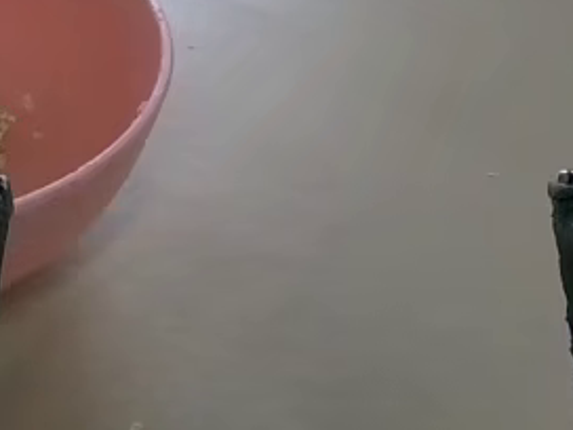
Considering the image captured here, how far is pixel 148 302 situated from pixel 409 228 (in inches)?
3.34

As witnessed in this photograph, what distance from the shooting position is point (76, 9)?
0.723ft

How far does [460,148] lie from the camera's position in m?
0.29

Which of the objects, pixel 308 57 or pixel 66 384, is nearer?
pixel 66 384

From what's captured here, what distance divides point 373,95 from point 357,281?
3.53 inches

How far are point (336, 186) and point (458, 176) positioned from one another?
44mm

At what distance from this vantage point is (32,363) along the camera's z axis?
0.630 ft

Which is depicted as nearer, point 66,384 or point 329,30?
point 66,384

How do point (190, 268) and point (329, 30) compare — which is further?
point (329, 30)

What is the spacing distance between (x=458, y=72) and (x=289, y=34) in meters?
0.07

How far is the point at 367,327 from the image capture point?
22.4cm

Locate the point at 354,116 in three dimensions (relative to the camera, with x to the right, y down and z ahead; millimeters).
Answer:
(24, -33, 289)

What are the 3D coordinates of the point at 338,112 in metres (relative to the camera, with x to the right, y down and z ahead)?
(0.018, -0.035, 0.287)

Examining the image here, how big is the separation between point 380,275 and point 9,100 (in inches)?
4.54

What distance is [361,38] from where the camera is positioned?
0.33 meters

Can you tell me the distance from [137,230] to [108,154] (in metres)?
0.06

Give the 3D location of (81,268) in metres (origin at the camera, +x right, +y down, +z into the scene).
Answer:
(-0.053, 0.014, 0.215)

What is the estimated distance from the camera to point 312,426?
19.9 cm

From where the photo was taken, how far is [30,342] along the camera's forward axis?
7.71 inches

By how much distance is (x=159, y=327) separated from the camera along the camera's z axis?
0.21 meters

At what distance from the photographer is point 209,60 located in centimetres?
29.4
